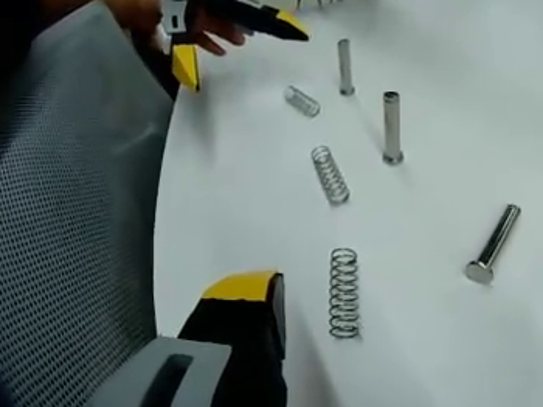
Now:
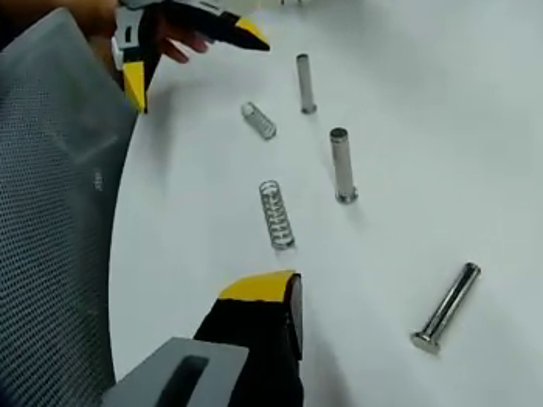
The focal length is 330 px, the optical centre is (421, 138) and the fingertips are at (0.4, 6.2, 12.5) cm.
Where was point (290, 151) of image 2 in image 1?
[334, 125]
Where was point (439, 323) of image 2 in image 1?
[492, 252]
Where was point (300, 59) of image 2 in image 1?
[341, 44]
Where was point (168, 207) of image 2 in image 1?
[215, 181]
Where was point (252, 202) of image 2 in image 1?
[303, 170]
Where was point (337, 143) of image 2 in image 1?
[389, 104]
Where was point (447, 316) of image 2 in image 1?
[498, 246]
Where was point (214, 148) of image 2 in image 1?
[259, 127]
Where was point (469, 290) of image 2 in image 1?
[513, 225]
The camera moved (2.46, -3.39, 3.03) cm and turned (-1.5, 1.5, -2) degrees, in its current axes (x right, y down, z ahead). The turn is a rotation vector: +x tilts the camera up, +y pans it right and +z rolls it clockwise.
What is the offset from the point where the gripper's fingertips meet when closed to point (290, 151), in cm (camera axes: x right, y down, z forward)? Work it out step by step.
In image 1: (334, 125)
Lens distortion: small
Without the rotation = (334, 125) rotated by (1.5, -1.5, 2) degrees = (325, 113)
Disparity in y = 113 − 151 = -38 px
Pixels from centre = 113 − 138 = -25 px
Depth = (focal length × move down − pixels from centre × move ahead) ÷ disparity = (330 × (-3.39) − (-25) × 3.03) ÷ (-38) = (-1118.7 − (-75.75)) ÷ (-38) = -1042.95 ÷ (-38) = 27.4 cm
Right of the camera ≈ -11.5 cm
Down from the camera ≈ 1.1 cm
Offset = (right, down, depth) − fingertips = (-11.5, 1.1, 27.4) − (0.4, 6.2, 12.5) = (-11.9, -5.1, 14.9) cm
Would the fingertips close on that exact spot? no
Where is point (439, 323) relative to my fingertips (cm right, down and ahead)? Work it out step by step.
In image 1: (492, 252)
Lens distortion: too large to triangulate
Depth ≈ 15.6 cm
Right of the camera ≈ 1.0 cm
Down from the camera ≈ 9.9 cm
Offset = (right, down, depth) − fingertips = (1.0, 9.9, 15.6) − (0.4, 6.2, 12.5) = (0.6, 3.7, 3.1) cm
Would the fingertips close on that exact spot? no
